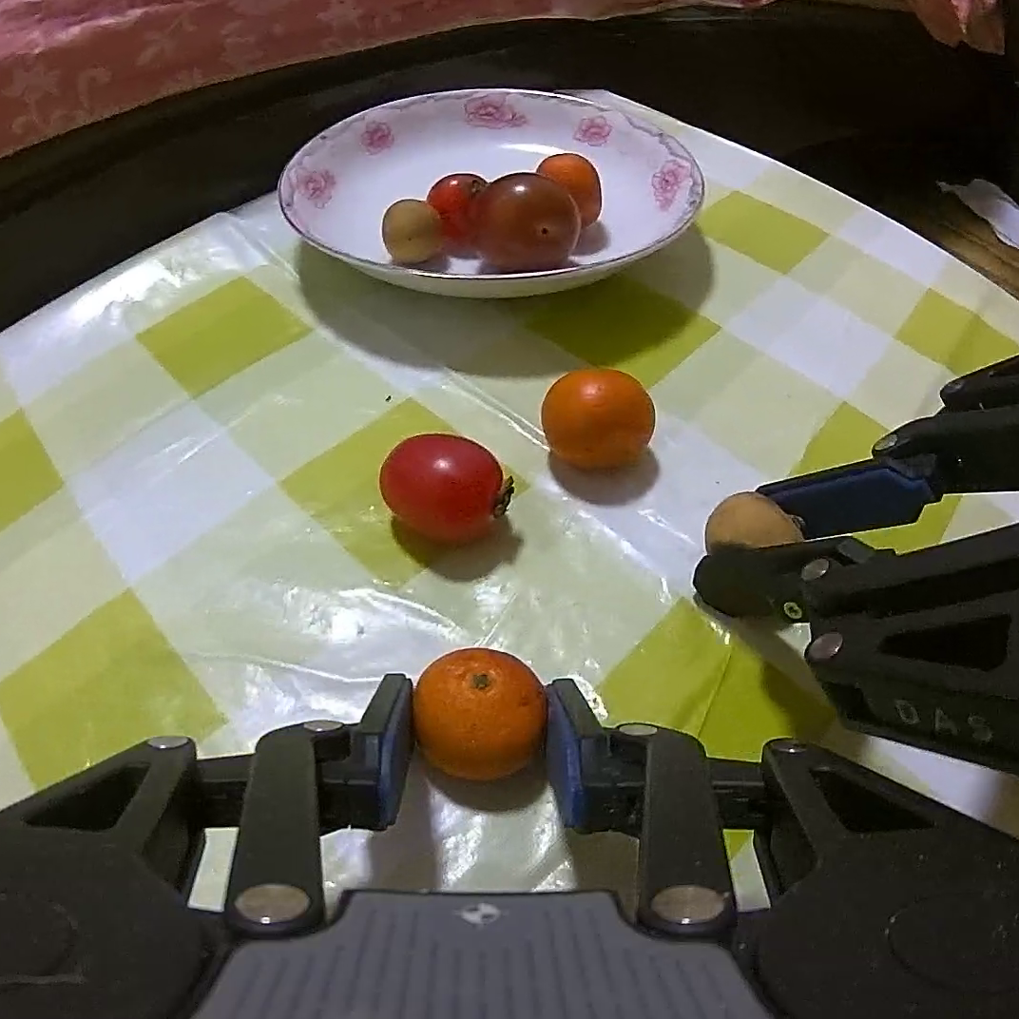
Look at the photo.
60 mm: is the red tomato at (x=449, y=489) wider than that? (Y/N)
N
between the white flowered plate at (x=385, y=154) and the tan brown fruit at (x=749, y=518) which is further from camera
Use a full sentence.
Of the white flowered plate at (x=385, y=154) and the tan brown fruit at (x=749, y=518), the one with the larger depth is the white flowered plate.
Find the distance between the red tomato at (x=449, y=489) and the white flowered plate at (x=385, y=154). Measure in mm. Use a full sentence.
As the crow flies, the red tomato at (x=449, y=489) to the white flowered plate at (x=385, y=154) is 223 mm.
